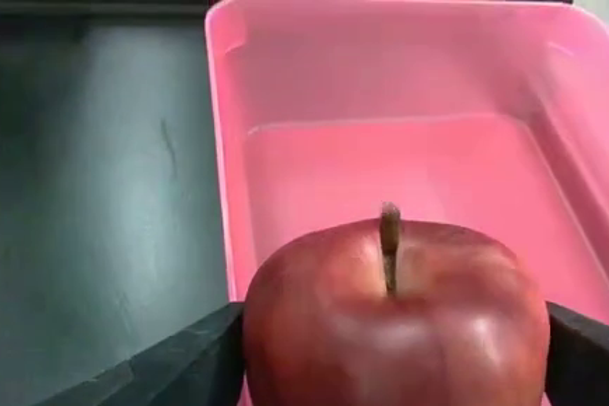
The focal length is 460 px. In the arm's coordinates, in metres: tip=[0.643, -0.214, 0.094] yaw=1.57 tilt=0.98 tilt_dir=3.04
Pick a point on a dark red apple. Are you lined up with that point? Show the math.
Dark red apple: pixel (398, 322)
Spot straight below the gripper: (401, 326)
Gap right in the picture ≈ -0.008 m
Gap up in the picture ≈ -0.014 m
Picture right, in the arm's axes = (cos(yaw), sin(yaw)) = (cos(1.57), sin(1.57)) = (0.001, 1.000)
Picture up, in the arm's axes = (-sin(yaw), cos(yaw)) = (-1.000, 0.001)
Move = gap right × picture right + gap up × picture up = -0.008 × (0.001, 1.000) + (-0.014) × (-1.000, 0.001) = (0.014, -0.008) m
New position = tip + move = (0.643, -0.214) + (0.014, -0.008) = (0.657, -0.222) m
Length of the move = √(0.014² + (-0.008)²) = 0.016 m
Lined up (within 0.02 m)? 0.016 < 0.02, so yes
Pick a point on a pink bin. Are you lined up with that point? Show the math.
Pink bin: pixel (469, 111)
Spot straight below the gripper: (401, 326)
Gap right in the picture ≈ 0.065 m
Gap up in the picture ≈ 0.171 m
Picture right, in the arm's axes = (cos(yaw), sin(yaw)) = (cos(1.57), sin(1.57)) = (0.001, 1.000)
Picture up, in the arm's axes = (-sin(yaw), cos(yaw)) = (-1.000, 0.001)
Move = gap right × picture right + gap up × picture up = 0.065 × (0.001, 1.000) + 0.171 × (-1.000, 0.001) = (-0.171, 0.065) m
New position = tip + move = (0.643, -0.214) + (-0.171, 0.065) = (0.472, -0.149) m
Length of the move = √((-0.171)² + 0.065²) = 0.183 m
Lined up (within 0.02 m)? 0.183 ≥ 0.02, so no
